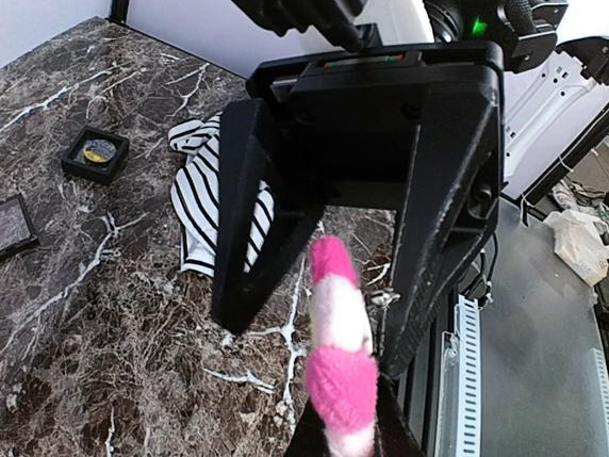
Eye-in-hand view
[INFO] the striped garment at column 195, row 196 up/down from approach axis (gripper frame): 0.08 meters down
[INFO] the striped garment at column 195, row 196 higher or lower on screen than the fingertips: higher
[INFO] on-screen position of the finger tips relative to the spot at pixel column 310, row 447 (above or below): above
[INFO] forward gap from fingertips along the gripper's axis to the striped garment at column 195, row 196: 0.32 meters
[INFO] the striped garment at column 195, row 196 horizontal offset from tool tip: 0.17 meters to the left
